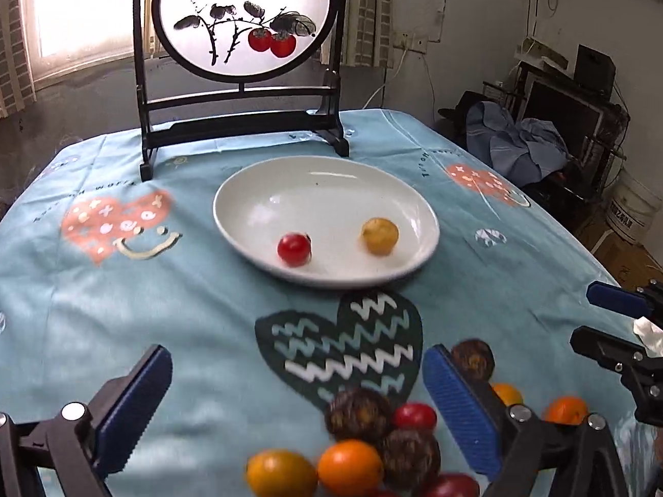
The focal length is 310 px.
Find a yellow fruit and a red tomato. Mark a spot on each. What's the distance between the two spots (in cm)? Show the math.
Yellow fruit: at (380, 234), depth ~ 30.4 cm
Red tomato: at (294, 249), depth ~ 29.2 cm
Offset in the image plane ~ 8.7 cm
Depth offset = 30.4 - 29.2 = 1.2 cm
Straight-line distance = sqrt(offset in the image plane**2 + depth offset**2) = sqrt(8.7**2 + 1.2**2) = 8.8 cm
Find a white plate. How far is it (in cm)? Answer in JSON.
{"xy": [332, 174], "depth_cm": 44.1}
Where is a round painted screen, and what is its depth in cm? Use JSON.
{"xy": [245, 16], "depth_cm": 39.4}
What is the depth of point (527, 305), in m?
0.28
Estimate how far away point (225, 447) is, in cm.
17.9
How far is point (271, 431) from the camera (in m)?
0.19
